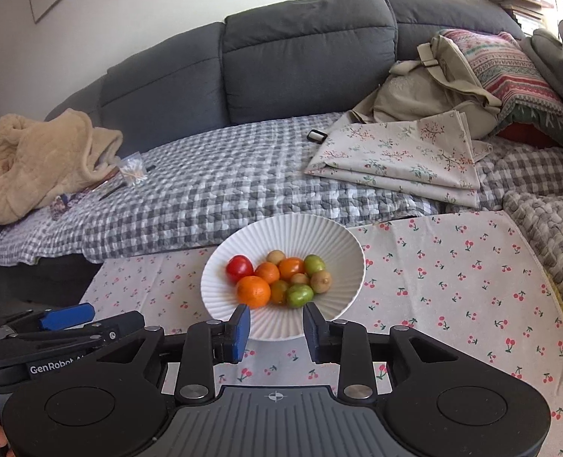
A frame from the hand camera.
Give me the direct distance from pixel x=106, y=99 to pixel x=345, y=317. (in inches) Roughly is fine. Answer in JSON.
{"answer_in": 50}
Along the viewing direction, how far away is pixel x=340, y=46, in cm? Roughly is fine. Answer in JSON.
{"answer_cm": 71}
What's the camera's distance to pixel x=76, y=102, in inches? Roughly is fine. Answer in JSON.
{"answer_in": 39}
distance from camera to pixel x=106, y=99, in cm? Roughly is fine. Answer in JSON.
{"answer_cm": 97}
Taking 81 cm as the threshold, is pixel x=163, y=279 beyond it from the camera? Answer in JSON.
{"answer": false}
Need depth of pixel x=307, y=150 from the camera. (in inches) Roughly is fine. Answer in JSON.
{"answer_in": 23}
